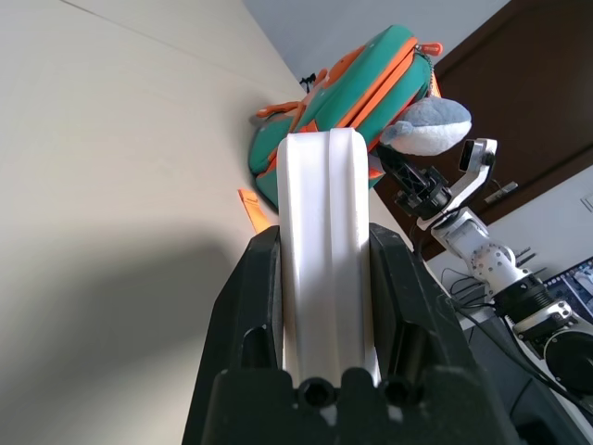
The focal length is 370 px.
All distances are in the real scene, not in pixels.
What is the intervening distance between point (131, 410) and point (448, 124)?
391mm

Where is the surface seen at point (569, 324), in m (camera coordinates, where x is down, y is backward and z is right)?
(0.139, -0.512, 0.382)

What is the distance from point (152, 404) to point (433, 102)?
15.51 inches

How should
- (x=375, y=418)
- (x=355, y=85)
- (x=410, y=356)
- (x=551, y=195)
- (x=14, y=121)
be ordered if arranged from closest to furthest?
(x=375, y=418) → (x=410, y=356) → (x=14, y=121) → (x=355, y=85) → (x=551, y=195)

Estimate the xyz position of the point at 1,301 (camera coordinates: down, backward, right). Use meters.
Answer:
(0.040, -0.188, -0.153)

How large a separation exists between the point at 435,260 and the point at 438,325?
2420 millimetres

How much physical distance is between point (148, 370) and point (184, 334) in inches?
1.61

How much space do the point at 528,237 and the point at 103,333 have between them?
2.439 m

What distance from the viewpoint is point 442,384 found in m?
0.063

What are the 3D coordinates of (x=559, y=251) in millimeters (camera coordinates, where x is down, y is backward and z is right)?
(154, -2102, 1510)

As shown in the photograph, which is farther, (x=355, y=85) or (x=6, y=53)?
(x=355, y=85)

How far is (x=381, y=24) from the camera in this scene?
7.320 feet

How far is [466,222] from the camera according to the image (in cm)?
54.9

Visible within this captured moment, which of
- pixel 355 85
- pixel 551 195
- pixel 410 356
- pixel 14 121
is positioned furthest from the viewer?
pixel 551 195

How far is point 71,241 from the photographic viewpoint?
0.772 feet

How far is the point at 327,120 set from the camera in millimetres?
408

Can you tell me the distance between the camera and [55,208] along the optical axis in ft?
0.784

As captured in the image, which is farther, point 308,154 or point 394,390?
point 308,154

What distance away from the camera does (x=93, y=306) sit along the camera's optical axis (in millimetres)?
224

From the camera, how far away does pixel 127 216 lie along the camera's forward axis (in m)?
0.283

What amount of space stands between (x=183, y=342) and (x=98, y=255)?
84 mm

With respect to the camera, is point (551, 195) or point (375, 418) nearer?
point (375, 418)

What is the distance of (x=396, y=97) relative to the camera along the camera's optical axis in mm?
400
